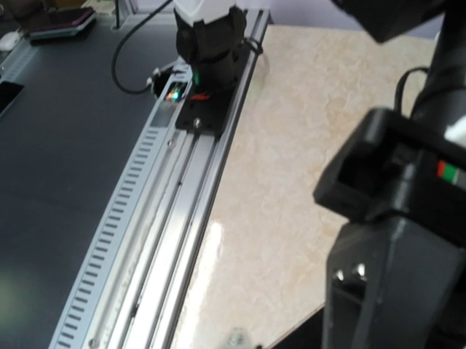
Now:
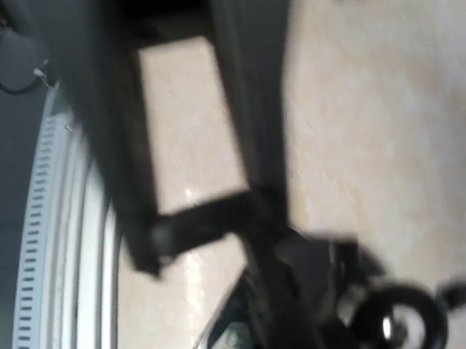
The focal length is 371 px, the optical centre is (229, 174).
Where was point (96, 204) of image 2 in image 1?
[182, 222]
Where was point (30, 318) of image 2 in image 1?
[87, 300]
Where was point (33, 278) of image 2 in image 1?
[101, 266]
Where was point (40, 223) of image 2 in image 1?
[121, 219]
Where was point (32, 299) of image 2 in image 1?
[95, 281]
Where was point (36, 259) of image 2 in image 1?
[108, 250]
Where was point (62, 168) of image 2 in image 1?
[156, 178]
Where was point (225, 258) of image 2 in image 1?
[289, 305]
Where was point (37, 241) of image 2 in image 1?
[114, 235]
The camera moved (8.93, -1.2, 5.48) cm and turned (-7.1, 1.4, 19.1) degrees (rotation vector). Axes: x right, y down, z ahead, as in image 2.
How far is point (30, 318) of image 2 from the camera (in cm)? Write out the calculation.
In image 1: (87, 300)
Lens distortion: too large to triangulate
Depth ≈ 35.5 cm
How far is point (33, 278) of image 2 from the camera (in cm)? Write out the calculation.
In image 1: (101, 266)
Lens distortion: too large to triangulate
Depth ≈ 37.3 cm
